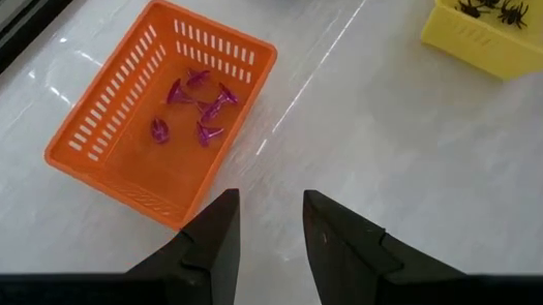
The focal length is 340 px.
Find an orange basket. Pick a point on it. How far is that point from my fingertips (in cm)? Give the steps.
Where the fingertips would meet: at (272, 205), depth ≈ 11.0 cm
Orange basket: at (106, 132), depth ≈ 27.5 cm
Ahead = object depth − fingertip depth = 27.5 − 11.0 = 16.5 cm
Right of the fingertips ≈ -12.2 cm
Down from the fingertips ≈ -3.0 cm
Distance = √(ahead² + right² + down²) = √(16.5² + (-12.2)² + (-3.0)²) = 20.7 cm
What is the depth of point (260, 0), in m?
0.338
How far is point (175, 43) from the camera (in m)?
0.301
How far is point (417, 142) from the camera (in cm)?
29.2
